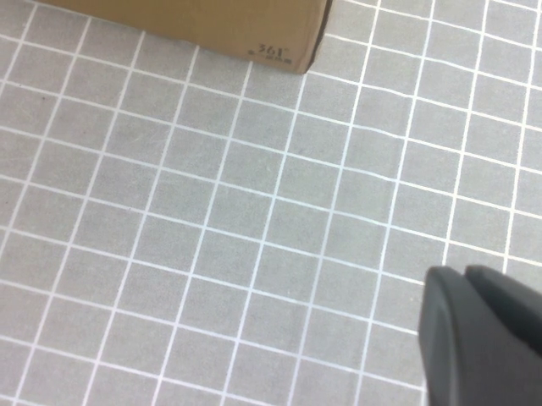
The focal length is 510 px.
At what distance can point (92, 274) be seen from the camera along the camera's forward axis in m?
0.392

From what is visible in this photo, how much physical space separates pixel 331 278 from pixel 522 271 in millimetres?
154

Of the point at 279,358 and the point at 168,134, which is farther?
the point at 168,134

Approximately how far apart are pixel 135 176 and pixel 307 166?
0.142 metres

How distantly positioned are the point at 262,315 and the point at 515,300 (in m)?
0.306

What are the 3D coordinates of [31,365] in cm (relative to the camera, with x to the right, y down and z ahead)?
(-16.9, 11.4, 37.4)

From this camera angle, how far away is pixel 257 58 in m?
0.439

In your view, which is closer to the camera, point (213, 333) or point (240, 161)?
point (213, 333)

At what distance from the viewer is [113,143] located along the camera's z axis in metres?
0.420

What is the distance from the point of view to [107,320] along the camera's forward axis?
38.5 centimetres

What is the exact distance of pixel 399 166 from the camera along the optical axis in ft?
1.407

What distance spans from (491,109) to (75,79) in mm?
357

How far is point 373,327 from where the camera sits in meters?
0.394

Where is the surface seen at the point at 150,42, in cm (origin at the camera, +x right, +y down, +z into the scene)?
(-9.8, -14.4, 44.4)

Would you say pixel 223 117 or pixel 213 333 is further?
pixel 223 117

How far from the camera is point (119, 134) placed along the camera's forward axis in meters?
0.422

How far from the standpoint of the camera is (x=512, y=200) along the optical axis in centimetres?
42.7

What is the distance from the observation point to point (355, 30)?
1.506 feet

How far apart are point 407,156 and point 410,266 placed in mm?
94

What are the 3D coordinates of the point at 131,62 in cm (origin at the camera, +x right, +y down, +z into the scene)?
(-11.3, -12.6, 43.8)

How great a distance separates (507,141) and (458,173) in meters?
0.055
